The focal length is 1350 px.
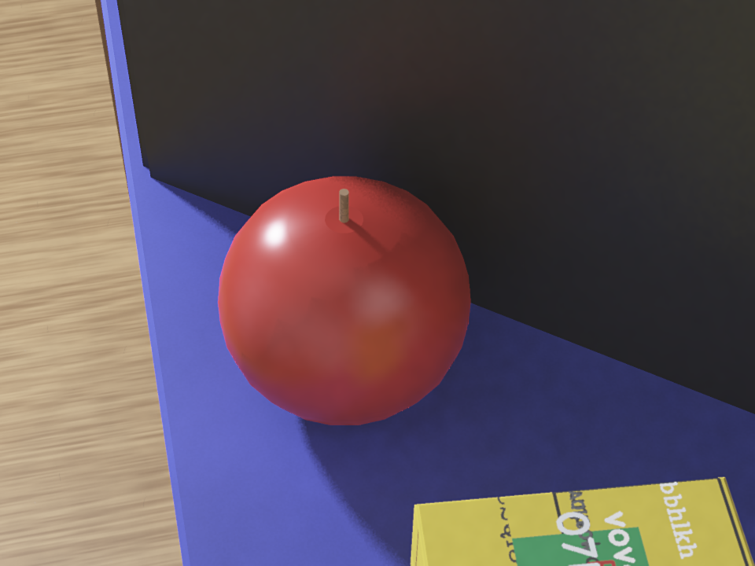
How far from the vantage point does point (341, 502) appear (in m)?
0.380

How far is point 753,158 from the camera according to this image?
0.338 metres

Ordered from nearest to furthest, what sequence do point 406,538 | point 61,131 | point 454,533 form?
point 454,533, point 406,538, point 61,131

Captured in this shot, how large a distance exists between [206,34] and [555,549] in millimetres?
199

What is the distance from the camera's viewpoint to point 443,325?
0.363 m

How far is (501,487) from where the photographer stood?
38.4cm

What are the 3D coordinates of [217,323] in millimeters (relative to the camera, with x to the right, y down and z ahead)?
(-50, 13, 422)

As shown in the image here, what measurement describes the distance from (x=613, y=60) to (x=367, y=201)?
0.076m

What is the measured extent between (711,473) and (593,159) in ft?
0.324

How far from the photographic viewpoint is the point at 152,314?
1.391 feet

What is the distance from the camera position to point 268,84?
0.404 meters

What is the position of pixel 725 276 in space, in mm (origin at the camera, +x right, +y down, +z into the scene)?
(95, -2, 369)

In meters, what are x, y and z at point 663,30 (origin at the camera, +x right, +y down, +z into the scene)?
(0.068, -0.061, 0.324)

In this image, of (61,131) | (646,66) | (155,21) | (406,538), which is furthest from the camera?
(61,131)

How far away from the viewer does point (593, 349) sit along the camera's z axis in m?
0.416

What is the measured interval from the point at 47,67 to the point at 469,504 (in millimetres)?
1437

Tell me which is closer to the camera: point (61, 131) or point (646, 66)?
point (646, 66)

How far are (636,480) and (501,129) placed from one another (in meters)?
0.107

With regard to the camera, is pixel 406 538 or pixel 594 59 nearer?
pixel 594 59

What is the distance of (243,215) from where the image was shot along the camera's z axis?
0.453 metres

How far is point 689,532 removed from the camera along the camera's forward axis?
0.919ft

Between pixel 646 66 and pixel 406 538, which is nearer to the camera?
pixel 646 66

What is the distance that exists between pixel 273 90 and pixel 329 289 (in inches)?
3.22
